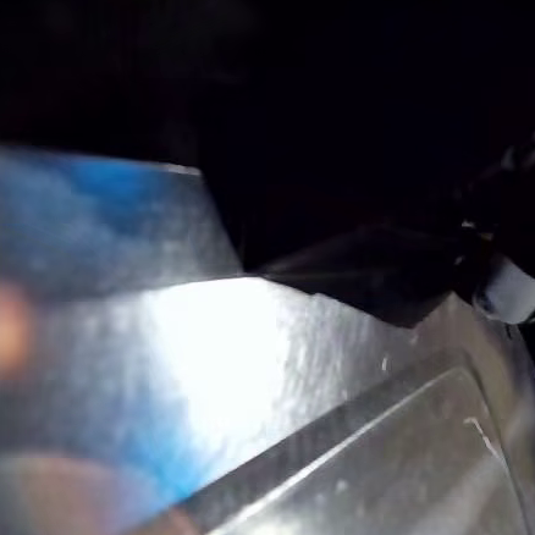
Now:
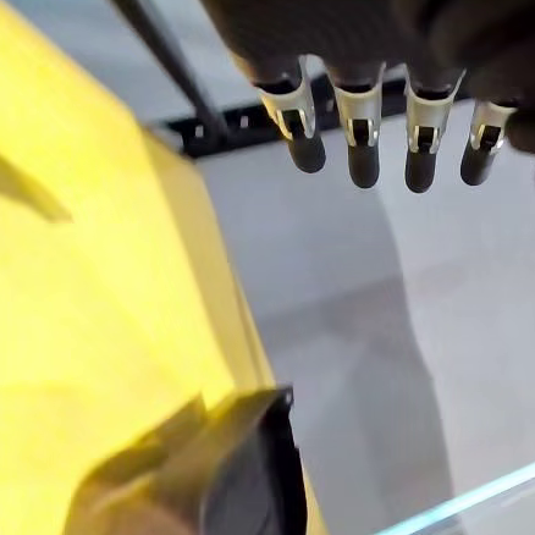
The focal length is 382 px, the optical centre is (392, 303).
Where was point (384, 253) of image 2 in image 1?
hidden
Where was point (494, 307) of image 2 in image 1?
hidden
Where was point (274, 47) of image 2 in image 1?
on the gripper
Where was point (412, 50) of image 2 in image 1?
on the gripper
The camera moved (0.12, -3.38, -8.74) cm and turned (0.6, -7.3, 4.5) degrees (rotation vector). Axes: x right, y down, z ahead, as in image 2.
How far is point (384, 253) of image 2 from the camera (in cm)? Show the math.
Same point in image 1: hidden, so can't triangulate
Depth ~ 71.3 cm
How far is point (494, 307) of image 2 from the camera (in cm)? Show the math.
Same point in image 1: hidden, so can't triangulate
Depth ~ 77.9 cm
